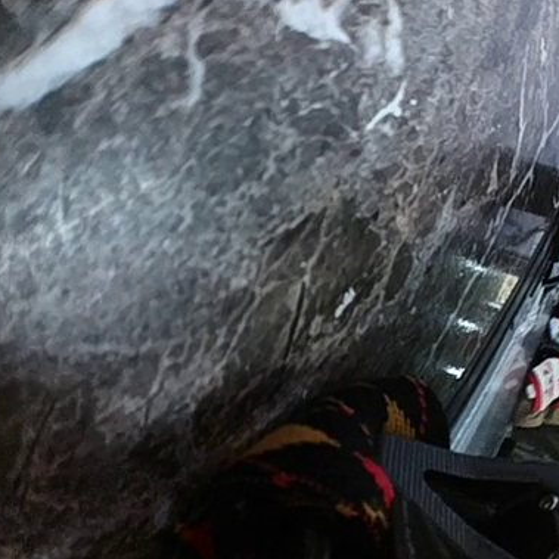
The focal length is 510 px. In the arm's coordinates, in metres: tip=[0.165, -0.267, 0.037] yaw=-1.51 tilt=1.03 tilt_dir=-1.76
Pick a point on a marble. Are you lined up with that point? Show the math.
Marble: pixel (221, 149)
Where the gripper would land, going straight down: (253, 462)
Offset right in the image ~ 0.009 m (measured parallel to the ground, though from here the point appears left of the landing spot)
Offset up in the image ~ 0.070 m
Image right, in the arm's axes = (cos(yaw), sin(yaw)) = (cos(-1.51), sin(-1.51)) = (0.061, -0.998)
Image up, in the arm's axes = (-sin(yaw), cos(yaw)) = (0.998, 0.061)
Move = offset right * image right + offset up * image up = 0.009 * (0.061, -0.998) + 0.070 * (0.998, 0.061) = (0.070, -0.005) m
Goal = tip + move = (0.165, -0.267) + (0.070, -0.005) = (0.235, -0.272) m
Length of the move = sqrt(0.070**2 + (-0.005)**2) = 0.070 m
Lined up (within 0.02 m)? 0.070 >= 0.02, so no
